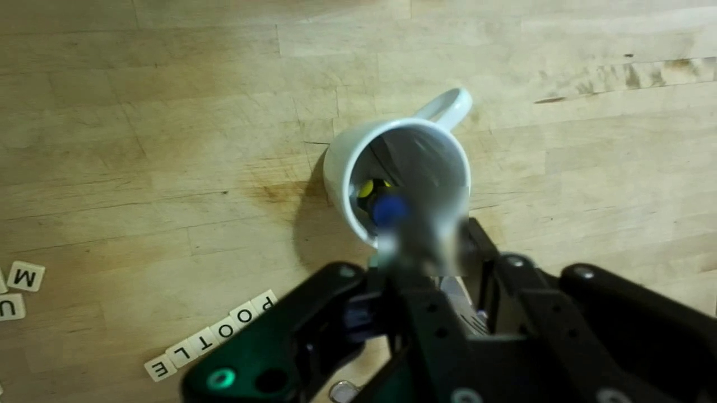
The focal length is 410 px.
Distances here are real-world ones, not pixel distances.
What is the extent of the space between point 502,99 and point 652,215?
22.0cm

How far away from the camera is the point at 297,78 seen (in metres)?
0.308

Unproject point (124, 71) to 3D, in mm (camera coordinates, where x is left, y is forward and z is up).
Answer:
(161, 278, 89)

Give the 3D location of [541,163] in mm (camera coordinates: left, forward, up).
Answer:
(-166, 379, 37)

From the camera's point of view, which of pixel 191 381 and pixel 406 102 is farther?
pixel 406 102

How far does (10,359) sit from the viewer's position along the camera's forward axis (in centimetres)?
29.7

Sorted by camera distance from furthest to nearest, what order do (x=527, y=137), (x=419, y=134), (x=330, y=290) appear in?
(x=527, y=137), (x=419, y=134), (x=330, y=290)

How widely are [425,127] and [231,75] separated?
15.0cm

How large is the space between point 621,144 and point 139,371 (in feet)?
1.551

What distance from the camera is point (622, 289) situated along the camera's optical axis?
0.370 feet

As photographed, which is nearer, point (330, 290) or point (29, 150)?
point (330, 290)

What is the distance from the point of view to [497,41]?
342mm

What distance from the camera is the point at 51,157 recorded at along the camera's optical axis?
0.278 metres

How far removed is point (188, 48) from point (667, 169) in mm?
458

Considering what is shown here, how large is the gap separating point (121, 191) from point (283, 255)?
0.126 metres

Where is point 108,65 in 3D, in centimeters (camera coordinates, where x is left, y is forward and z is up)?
(16.9, 27.5, 9.2)

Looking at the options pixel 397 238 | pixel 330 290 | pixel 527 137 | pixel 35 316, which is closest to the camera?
pixel 330 290

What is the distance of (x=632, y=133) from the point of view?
398mm

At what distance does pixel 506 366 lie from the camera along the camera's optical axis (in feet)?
0.286

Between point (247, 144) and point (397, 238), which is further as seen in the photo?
point (247, 144)

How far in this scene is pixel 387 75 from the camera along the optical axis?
32.5 cm

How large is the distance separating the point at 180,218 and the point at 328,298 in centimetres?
23.7

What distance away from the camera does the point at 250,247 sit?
1.069 feet
